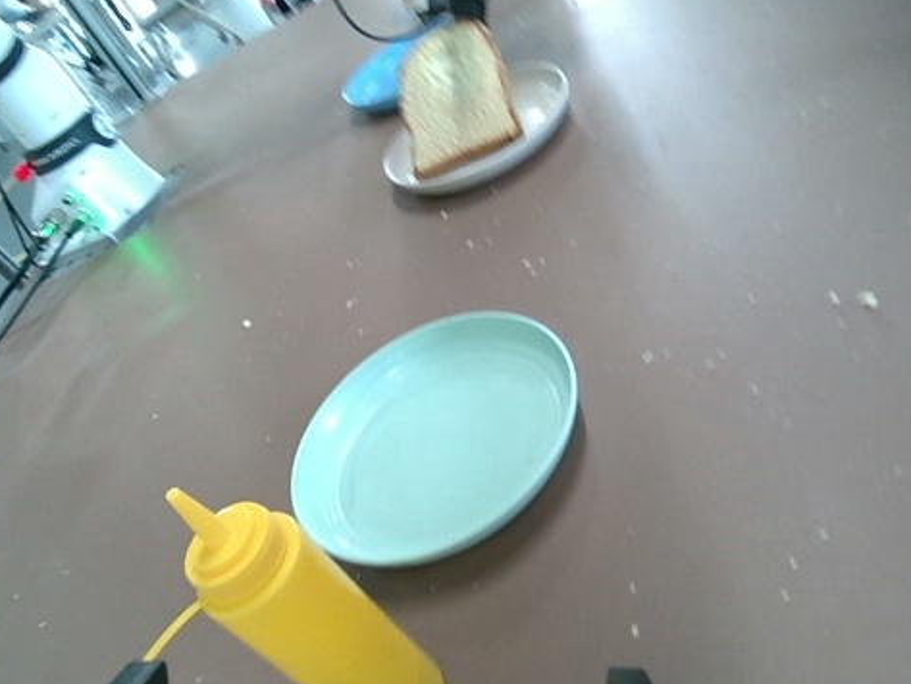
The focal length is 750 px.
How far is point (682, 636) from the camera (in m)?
0.33
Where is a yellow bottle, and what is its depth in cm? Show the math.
Pixel: (260, 577)
Opposite edges: (264, 655), (335, 564)
Size in pixels = √((335 − 264)² + (655 − 564)²) = 115 px
Actual size ≈ 4.5 cm
Depth = focal length × actual size / size in pixels = 750 × 4.5 / 115 = 29.3 cm
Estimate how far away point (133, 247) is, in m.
1.02
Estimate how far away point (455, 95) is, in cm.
72.9
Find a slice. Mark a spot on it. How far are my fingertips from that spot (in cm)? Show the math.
Where the fingertips would meet: pixel (394, 683), depth ≈ 16.4 cm
Slice: pixel (459, 110), depth ≈ 72.8 cm
Ahead = object depth − fingertip depth = 72.8 − 16.4 = 56.4 cm
Right of the fingertips ≈ 2.6 cm
Down from the fingertips ≈ -35.4 cm
Straight-line distance = √(ahead² + right² + down²) = √(56.4² + 2.6² + (-35.4)²) = 66.6 cm
